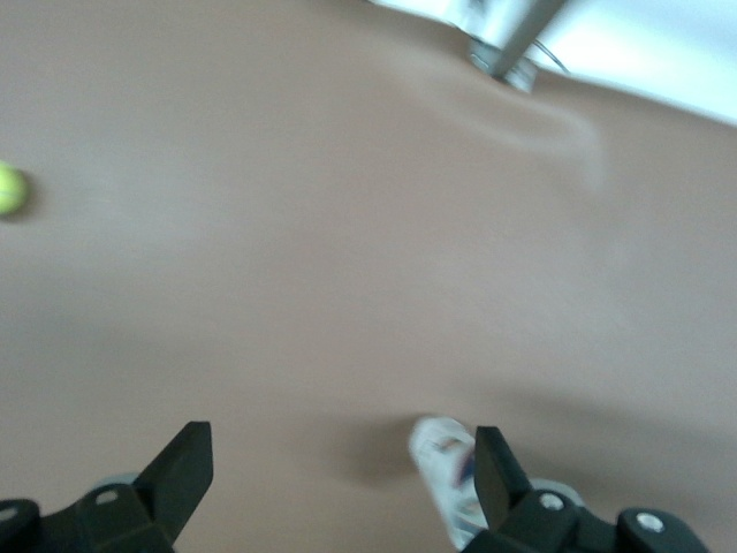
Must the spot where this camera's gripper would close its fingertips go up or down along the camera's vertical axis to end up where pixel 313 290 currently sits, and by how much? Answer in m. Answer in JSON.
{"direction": "up", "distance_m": 0.050}

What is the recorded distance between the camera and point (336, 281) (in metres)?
0.59

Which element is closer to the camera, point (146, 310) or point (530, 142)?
point (146, 310)

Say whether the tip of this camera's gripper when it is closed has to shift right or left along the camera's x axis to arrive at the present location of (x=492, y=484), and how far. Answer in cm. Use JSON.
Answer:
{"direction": "right", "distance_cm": 4.5}

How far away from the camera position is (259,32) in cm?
58.6

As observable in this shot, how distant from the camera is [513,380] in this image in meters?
0.60

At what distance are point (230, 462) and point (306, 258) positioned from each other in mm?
281

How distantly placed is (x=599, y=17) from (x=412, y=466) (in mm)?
616

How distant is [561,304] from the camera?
0.61 m

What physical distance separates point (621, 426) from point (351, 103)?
0.58m

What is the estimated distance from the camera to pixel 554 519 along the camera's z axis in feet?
0.32

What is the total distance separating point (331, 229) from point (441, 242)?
0.15 meters

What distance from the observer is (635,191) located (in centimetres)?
62.3

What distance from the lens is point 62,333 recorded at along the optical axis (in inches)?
22.04

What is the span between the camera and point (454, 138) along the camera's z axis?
1.984 feet

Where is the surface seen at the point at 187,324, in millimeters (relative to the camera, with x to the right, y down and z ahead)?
(-238, 55, 573)

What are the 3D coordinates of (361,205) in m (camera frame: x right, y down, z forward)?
(-0.015, -0.101, 0.593)

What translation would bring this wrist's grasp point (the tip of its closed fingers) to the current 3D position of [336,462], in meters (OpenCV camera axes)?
(-0.036, 0.175, 0.420)

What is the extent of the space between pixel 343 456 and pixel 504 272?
0.33 meters

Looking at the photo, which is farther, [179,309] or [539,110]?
[539,110]

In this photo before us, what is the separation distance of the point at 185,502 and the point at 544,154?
0.61 meters

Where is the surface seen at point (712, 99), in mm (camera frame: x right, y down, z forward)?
(477, -255, 621)

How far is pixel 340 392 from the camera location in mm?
586

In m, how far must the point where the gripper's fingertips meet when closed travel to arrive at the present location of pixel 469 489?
0.30
